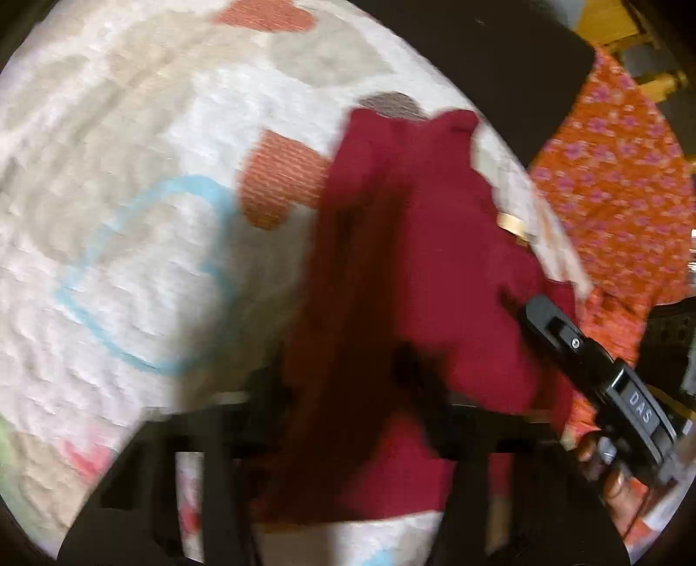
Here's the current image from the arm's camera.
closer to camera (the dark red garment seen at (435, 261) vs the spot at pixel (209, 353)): spot at pixel (209, 353)
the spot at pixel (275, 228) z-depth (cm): 13.9
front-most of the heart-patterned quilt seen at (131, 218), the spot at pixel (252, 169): heart-patterned quilt seen at (131, 218)
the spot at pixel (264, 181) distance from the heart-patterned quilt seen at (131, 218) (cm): 7.6
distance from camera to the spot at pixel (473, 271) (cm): 15.0
